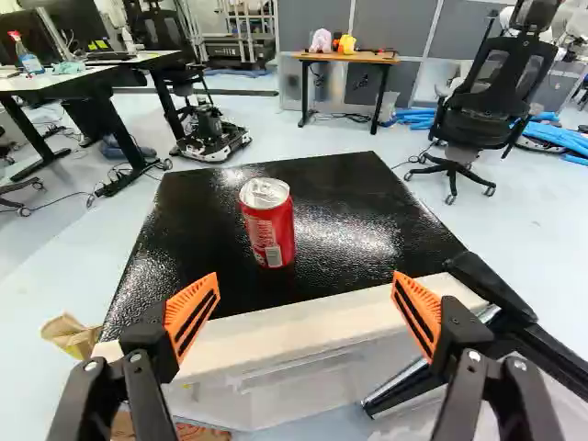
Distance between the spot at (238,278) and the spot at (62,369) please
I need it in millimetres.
About 1233 mm.
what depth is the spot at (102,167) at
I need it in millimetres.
I'd estimate 2040 mm.
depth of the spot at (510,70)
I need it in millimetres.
Approximately 1160 mm.
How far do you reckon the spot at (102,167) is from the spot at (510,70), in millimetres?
Best guess: 3164 mm.
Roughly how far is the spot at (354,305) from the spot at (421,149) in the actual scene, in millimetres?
2543 mm or so.
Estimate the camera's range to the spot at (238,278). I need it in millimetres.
279 mm from the camera.
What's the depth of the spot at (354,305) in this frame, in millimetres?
Its depth is about 253 mm.
